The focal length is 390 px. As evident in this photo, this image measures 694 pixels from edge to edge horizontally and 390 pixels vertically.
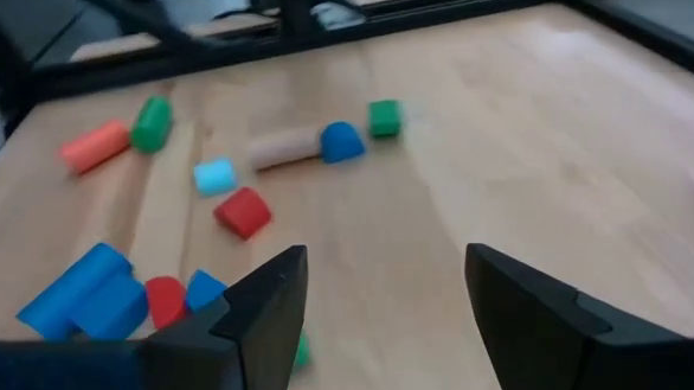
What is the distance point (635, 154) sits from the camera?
306mm

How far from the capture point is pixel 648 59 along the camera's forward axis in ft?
1.332

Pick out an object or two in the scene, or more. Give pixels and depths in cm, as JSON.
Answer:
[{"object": "red block", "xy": [244, 211], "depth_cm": 28.6}]

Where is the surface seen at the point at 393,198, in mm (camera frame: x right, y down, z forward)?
(36, 3, 302)

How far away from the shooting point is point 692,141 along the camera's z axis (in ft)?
1.016

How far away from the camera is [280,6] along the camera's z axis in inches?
18.97

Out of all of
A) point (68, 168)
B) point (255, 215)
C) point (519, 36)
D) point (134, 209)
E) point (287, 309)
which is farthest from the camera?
point (519, 36)

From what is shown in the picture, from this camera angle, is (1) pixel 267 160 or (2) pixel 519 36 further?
(2) pixel 519 36

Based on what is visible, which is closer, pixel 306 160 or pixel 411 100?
pixel 306 160

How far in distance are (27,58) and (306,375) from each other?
0.532m

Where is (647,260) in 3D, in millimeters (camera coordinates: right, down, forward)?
(187, 41, 238)

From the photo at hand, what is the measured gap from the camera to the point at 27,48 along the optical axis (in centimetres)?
48.5

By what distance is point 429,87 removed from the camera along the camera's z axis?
0.414 metres

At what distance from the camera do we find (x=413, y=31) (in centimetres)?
52.4

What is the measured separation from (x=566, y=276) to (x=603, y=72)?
274 millimetres

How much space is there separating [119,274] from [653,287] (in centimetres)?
33.2

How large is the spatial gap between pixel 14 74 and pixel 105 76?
0.098 m

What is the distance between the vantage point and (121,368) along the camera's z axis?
37 millimetres
